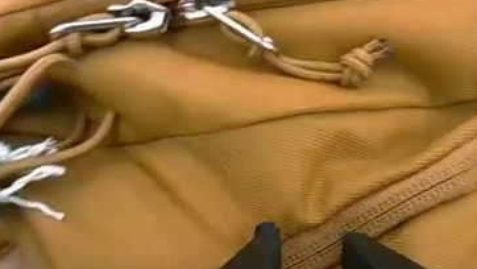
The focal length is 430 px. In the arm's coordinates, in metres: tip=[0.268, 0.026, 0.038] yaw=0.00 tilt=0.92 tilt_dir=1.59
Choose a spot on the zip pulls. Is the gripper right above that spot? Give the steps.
Zip pulls: at (157, 15)
Spot straight below the gripper: (304, 260)
Gap right in the image ~ -0.039 m
Gap up in the image ~ 0.055 m
Image right, in the arm's axes = (cos(yaw), sin(yaw)) = (cos(0.00), sin(0.00)) = (1.000, 0.000)
Image up, in the arm's axes = (-sin(yaw), cos(yaw)) = (0.000, 1.000)
Move = gap right * image right + gap up * image up = -0.039 * (1.000, 0.000) + 0.055 * (0.000, 1.000) = (-0.039, 0.055) m
New position = tip + move = (0.268, 0.026) + (-0.039, 0.055) = (0.229, 0.081) m
Distance to move = sqrt((-0.039)**2 + 0.055**2) = 0.067 m
Lined up (within 0.02 m)? 0.067 >= 0.02, so no
